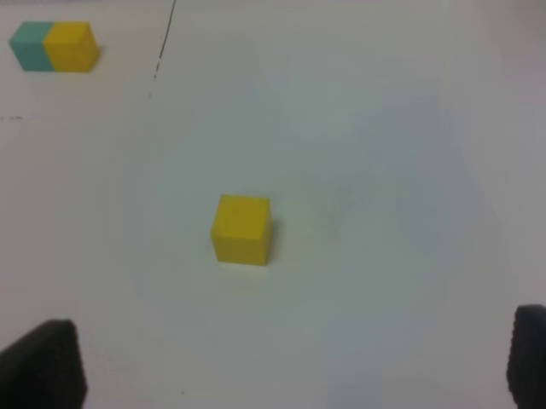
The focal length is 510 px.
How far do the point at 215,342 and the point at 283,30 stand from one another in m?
0.370

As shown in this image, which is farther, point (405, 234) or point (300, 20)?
point (300, 20)

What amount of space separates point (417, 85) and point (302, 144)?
0.134 metres

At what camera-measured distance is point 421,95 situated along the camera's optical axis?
489mm

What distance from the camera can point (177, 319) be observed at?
14.24 inches

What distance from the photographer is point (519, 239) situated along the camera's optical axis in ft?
1.259

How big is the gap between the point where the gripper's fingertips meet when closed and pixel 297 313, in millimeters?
243

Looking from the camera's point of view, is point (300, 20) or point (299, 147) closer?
point (299, 147)

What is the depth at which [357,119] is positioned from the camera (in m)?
0.475

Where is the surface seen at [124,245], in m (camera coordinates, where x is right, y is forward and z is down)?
(-0.115, 0.405, 0.030)

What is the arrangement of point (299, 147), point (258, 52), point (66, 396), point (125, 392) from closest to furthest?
point (66, 396) < point (125, 392) < point (299, 147) < point (258, 52)

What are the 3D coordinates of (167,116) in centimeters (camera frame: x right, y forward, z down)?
(-10.0, 49.8, -8.8)

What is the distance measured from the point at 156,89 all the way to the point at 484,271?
0.351m

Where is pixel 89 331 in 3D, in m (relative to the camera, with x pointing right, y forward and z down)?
(-0.127, 0.361, 0.086)

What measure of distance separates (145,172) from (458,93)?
0.299m

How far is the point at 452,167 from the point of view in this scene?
43.1cm

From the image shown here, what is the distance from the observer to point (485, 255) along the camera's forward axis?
0.377m

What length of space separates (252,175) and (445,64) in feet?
0.766

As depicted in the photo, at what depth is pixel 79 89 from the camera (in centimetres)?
53.2

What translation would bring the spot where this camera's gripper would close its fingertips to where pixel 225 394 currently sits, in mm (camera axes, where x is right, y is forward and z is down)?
(-33, 207, 88)

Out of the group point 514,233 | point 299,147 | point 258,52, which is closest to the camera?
point 514,233

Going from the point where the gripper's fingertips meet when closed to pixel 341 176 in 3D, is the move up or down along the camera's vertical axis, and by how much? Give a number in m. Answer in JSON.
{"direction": "up", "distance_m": 0.057}

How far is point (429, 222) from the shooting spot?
1.306 ft

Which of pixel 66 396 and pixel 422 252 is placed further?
pixel 422 252

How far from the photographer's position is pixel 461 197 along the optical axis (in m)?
0.411

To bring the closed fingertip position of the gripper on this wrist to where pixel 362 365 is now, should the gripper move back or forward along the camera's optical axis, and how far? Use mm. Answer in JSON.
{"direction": "forward", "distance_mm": 213}

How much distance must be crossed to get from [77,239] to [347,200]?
8.62 inches
